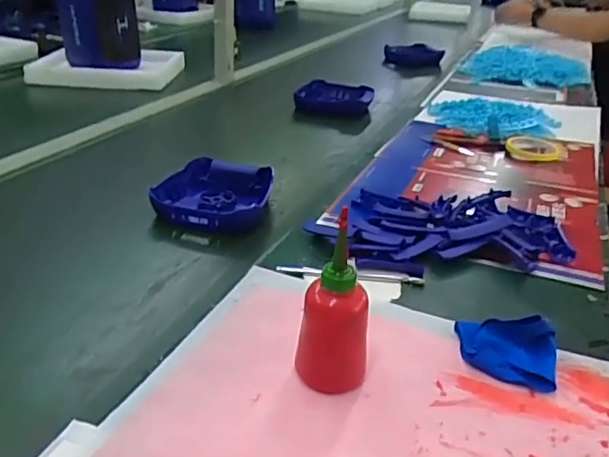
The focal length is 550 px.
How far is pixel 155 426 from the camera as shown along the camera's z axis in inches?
17.66

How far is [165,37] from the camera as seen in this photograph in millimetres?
2242

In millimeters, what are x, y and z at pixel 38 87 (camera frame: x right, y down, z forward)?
(-687, -365, 1390)

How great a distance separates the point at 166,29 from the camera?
219.8 cm

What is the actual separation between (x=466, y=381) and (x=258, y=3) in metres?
2.25

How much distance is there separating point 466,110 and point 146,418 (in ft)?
3.56

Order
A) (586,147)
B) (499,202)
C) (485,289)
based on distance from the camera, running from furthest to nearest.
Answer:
(586,147) > (499,202) > (485,289)

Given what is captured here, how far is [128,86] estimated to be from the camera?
4.544ft

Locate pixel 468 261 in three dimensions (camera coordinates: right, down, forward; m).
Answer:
(0.216, 0.044, 0.732)

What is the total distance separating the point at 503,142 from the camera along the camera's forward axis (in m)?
1.18

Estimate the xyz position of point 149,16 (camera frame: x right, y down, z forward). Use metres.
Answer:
(-0.624, -0.851, 2.178)

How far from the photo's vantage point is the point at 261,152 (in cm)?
162.0

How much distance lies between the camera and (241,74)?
1.54 metres

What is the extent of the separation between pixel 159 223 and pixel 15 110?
33.30 inches

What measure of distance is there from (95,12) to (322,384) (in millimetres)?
1252

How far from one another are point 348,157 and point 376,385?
84.3 cm

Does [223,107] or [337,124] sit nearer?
[337,124]

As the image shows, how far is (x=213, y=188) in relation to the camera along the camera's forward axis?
2.830 feet

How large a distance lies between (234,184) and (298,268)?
25.2 cm

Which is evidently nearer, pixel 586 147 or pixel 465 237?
pixel 465 237

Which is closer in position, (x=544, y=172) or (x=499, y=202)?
(x=499, y=202)

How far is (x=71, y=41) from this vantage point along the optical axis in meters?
1.44

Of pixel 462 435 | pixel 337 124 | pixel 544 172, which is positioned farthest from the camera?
pixel 337 124
